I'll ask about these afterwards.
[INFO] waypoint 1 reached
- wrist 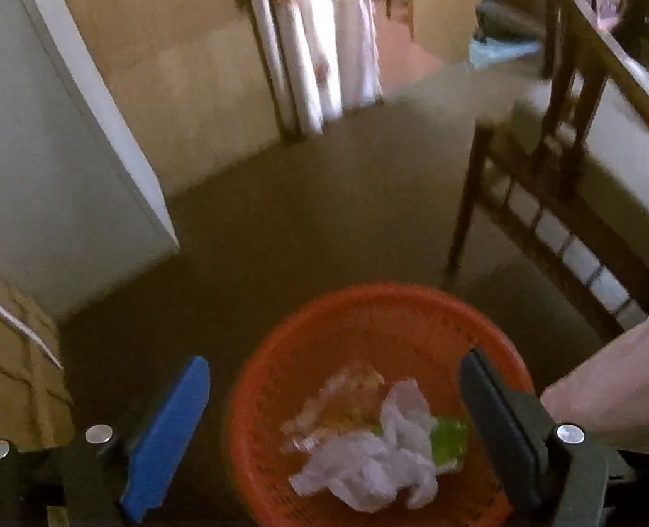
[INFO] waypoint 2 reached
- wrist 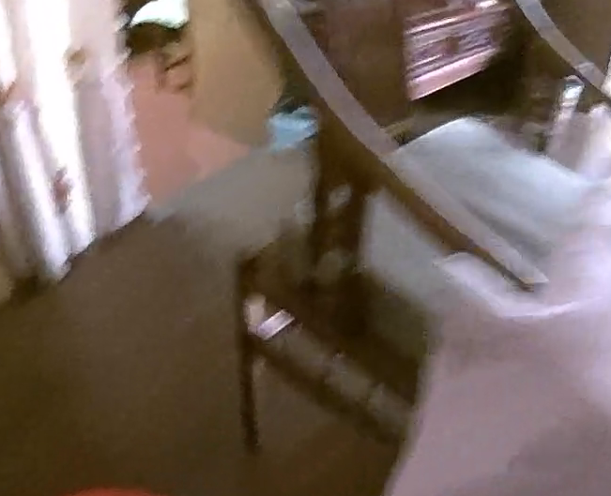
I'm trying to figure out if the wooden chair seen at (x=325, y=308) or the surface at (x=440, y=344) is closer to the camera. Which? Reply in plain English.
Of the wooden chair seen at (x=325, y=308) and the surface at (x=440, y=344), the lower depth value goes to the surface at (x=440, y=344).
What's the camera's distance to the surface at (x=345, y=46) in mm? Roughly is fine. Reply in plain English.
The estimated depth of the surface at (x=345, y=46) from the camera is 749 millimetres.
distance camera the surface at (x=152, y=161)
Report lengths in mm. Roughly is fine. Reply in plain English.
The distance between the camera and the surface at (x=152, y=161) comes out to 2064 millimetres.
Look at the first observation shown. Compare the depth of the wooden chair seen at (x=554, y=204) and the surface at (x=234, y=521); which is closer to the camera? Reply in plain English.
Between the wooden chair seen at (x=554, y=204) and the surface at (x=234, y=521), the lens is nearest to the wooden chair seen at (x=554, y=204).
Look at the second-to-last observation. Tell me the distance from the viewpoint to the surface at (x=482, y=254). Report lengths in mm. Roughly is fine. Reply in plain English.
The range from the camera to the surface at (x=482, y=254) is 941 millimetres.
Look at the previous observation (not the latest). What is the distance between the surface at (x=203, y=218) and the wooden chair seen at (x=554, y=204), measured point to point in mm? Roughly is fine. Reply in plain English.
The distance from the surface at (x=203, y=218) to the wooden chair seen at (x=554, y=204) is 1008 millimetres.
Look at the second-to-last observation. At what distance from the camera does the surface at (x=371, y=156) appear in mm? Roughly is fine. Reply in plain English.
The surface at (x=371, y=156) is at a depth of 1294 millimetres.
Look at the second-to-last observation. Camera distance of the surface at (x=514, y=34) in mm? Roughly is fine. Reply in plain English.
From the look of it, the surface at (x=514, y=34) is 1347 millimetres from the camera.
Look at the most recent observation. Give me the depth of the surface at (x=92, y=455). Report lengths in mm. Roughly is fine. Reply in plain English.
The surface at (x=92, y=455) is at a depth of 1018 millimetres.
